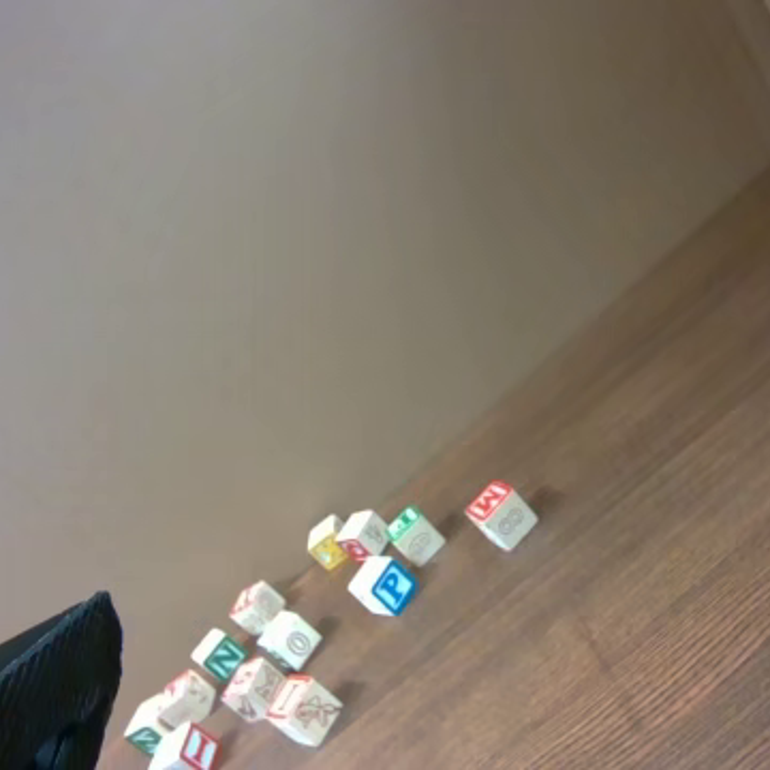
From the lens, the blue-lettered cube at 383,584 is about 19.3 inches away.
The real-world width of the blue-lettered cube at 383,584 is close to 1.6 inches.
